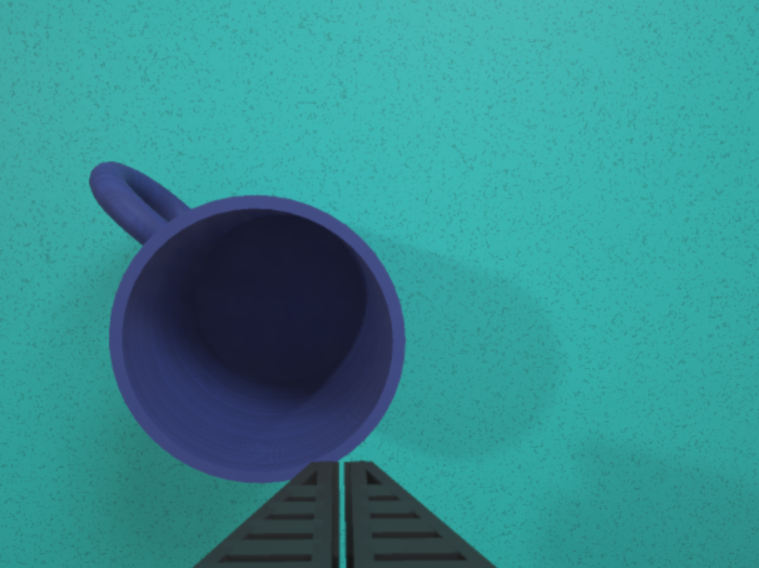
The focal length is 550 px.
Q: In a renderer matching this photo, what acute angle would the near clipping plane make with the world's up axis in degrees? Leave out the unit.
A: 81
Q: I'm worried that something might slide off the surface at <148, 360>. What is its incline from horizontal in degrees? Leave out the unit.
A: 89
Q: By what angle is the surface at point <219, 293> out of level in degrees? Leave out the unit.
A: 0
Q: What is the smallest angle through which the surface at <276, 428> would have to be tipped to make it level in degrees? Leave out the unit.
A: 89
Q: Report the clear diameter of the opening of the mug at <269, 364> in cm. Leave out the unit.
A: 7.3
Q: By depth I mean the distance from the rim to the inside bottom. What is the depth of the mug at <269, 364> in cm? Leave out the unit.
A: 8.2
